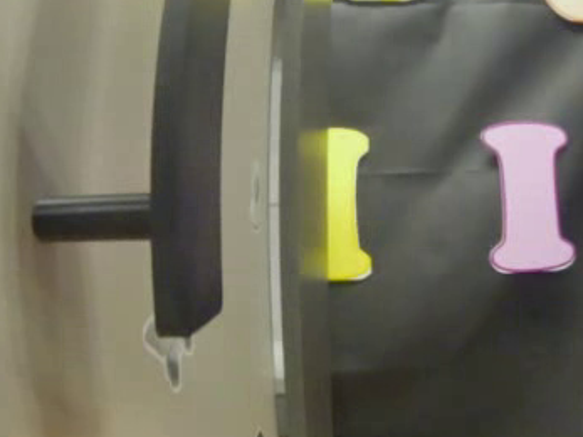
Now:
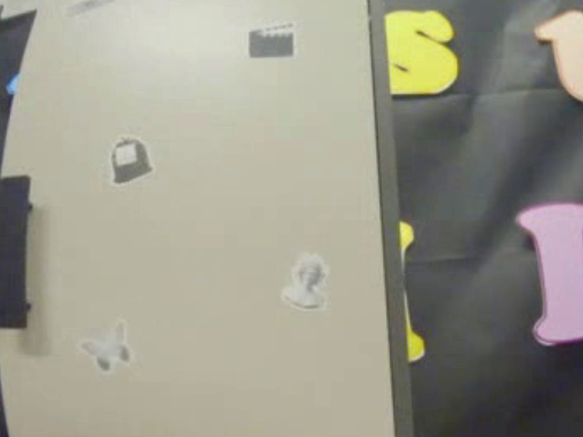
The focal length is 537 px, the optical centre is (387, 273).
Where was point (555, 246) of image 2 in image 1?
[521, 167]
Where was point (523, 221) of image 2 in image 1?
[488, 138]
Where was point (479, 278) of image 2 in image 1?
[436, 195]
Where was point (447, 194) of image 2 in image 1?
[408, 103]
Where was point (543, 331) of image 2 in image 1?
[500, 258]
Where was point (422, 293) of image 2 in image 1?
[374, 207]
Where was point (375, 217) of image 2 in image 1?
[273, 127]
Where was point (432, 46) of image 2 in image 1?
out of view
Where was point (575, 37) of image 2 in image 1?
out of view
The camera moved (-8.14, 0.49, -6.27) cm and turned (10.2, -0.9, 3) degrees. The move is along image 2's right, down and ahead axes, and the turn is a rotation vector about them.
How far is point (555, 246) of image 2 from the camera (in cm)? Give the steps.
Same point in image 1: (521, 167)
Lens distortion: too large to triangulate
Depth by eye ≈ 104.0 cm
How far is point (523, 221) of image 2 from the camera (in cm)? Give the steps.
Same point in image 1: (488, 138)
Lens distortion: too large to triangulate
Depth by eye ≈ 105.4 cm
